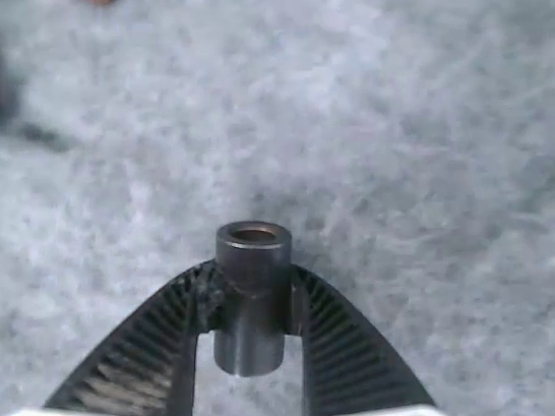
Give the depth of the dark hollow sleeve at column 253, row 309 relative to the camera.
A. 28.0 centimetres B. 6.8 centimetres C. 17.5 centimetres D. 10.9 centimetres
D
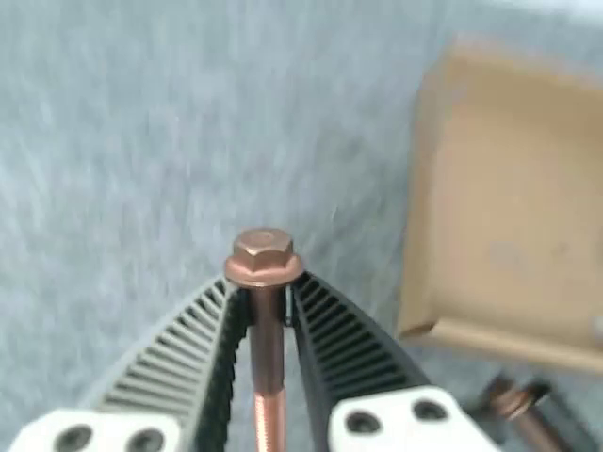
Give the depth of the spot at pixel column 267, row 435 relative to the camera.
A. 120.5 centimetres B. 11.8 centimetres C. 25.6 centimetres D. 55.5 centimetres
B
